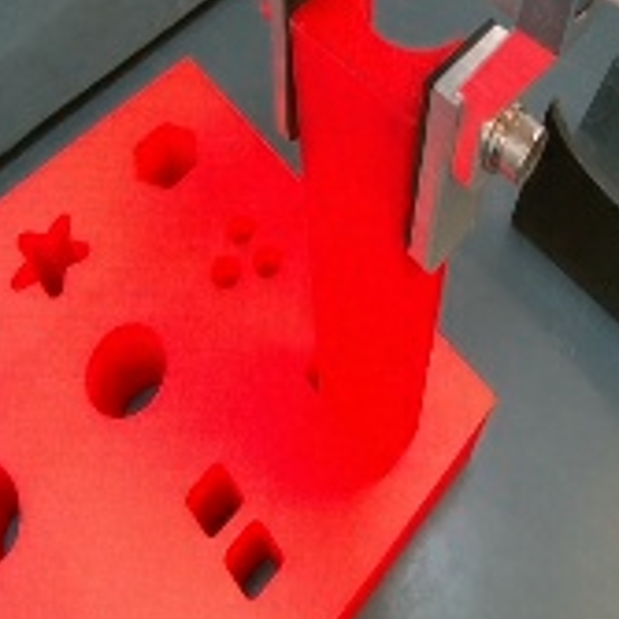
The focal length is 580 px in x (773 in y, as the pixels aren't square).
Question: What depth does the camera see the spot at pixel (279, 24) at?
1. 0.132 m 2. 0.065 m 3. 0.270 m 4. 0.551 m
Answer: 1

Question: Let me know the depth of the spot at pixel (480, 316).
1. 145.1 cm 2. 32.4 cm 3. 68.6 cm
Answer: 2

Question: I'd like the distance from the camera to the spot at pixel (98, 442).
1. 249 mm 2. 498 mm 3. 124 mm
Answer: 1

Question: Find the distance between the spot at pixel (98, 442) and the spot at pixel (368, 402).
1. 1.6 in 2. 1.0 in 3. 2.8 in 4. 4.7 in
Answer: 4

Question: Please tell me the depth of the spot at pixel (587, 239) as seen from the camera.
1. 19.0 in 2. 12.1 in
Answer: 2

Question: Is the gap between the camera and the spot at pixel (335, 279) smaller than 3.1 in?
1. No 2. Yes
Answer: 1

